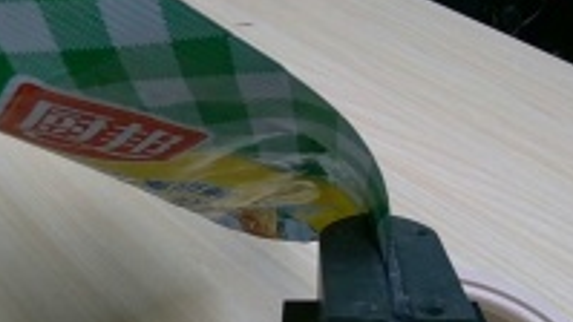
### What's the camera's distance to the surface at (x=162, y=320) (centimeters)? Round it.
26

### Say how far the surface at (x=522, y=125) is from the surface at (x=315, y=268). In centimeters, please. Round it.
23

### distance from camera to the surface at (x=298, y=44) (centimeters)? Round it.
51

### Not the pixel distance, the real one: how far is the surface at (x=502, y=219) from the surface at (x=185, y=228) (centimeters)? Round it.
18

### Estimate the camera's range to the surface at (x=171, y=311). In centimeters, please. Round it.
26

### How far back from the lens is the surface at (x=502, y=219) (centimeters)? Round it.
35

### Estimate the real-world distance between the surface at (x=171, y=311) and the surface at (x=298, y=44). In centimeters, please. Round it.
30

